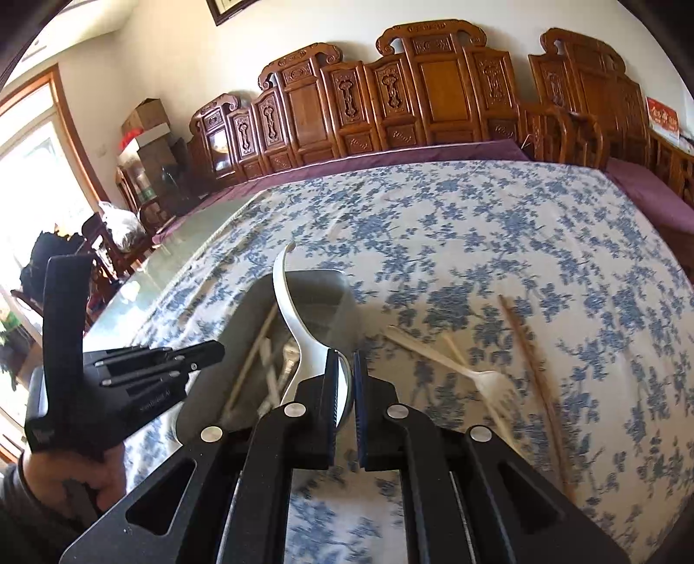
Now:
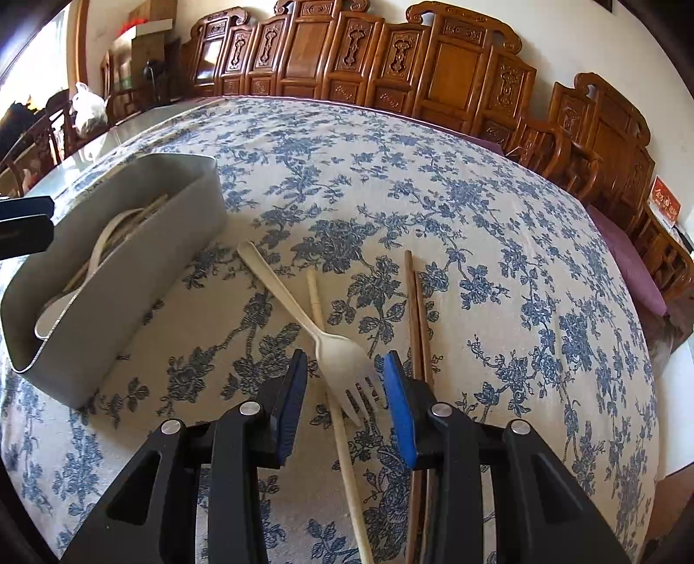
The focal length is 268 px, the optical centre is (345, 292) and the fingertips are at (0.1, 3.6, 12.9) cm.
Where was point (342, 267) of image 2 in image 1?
[463, 323]
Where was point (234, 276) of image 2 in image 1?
[393, 355]
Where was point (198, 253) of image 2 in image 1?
[354, 346]
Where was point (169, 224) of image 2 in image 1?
[342, 332]
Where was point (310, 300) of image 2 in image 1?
[455, 354]
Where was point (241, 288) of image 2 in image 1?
[404, 361]
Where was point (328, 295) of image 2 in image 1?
[463, 346]
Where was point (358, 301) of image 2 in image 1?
[483, 344]
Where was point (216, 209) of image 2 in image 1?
[353, 307]
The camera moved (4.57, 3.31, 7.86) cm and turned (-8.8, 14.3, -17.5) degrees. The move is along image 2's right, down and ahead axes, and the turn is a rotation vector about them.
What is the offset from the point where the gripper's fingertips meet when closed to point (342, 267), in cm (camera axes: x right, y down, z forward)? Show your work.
Same point in image 1: (463, 323)
Lens distortion: too large to triangulate
Depth: about 18.5 cm
Right of the camera = (x - centre x) * depth / focal length = (342 - 345) * 18.5 / 268 = -0.2 cm
Down from the camera = (y - centre y) * depth / focal length = (267 - 292) * 18.5 / 268 = -1.7 cm
From the fingertips = (right, down, depth) - fingertips = (-0.2, -1.7, 18.5) - (0.1, 3.6, 12.9) = (-0.3, -5.3, 5.6) cm
Between the fingers? no
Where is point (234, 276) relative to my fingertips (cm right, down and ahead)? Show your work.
Same point in image 1: (393, 355)
Lens distortion: too large to triangulate
Depth: about 16.9 cm
Right of the camera: about -7.5 cm
Down from the camera: about -1.1 cm
From the fingertips = (right, down, depth) - fingertips = (-7.5, -1.1, 16.9) - (0.1, 3.6, 12.9) = (-7.6, -4.7, 4.0) cm
Between the fingers? no
